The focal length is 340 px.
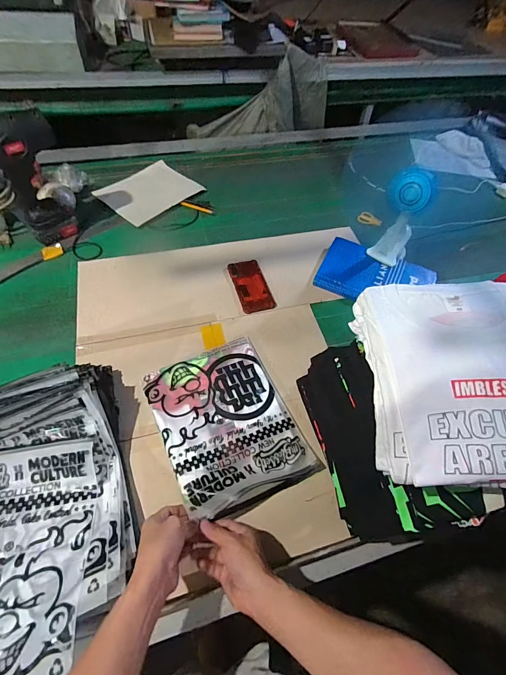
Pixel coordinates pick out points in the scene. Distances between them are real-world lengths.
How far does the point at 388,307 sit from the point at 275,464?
32.9 cm

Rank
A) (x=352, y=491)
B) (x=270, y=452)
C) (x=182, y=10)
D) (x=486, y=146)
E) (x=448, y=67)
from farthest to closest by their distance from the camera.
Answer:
(x=448, y=67) > (x=182, y=10) > (x=486, y=146) > (x=270, y=452) > (x=352, y=491)

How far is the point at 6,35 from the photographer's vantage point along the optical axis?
1397mm

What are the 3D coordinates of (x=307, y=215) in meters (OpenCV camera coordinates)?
(0.170, -0.379, 1.049)

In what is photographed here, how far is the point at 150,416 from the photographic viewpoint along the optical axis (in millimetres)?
643

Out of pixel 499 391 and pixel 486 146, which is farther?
pixel 486 146

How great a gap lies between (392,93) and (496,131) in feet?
2.44

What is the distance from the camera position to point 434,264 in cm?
96.8

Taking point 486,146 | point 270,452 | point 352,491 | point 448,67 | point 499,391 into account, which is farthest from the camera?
point 448,67

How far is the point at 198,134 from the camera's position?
171.8 cm

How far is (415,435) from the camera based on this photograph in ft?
1.34

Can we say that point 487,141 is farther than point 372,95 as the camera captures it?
No

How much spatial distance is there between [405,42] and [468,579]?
2.65 m

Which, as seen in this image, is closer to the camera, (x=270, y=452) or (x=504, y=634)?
(x=270, y=452)

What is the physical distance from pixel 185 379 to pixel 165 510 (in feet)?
0.79

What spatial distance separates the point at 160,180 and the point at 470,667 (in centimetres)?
208.3

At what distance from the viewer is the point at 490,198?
1097mm

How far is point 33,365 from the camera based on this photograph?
720mm

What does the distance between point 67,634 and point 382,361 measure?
0.52 meters

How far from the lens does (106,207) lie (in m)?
0.98

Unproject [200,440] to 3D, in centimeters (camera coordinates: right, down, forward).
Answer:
(-9.4, 18.4, 60.5)

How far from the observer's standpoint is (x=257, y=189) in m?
1.08

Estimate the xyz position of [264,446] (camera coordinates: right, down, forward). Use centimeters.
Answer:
(2.0, 19.7, 60.8)
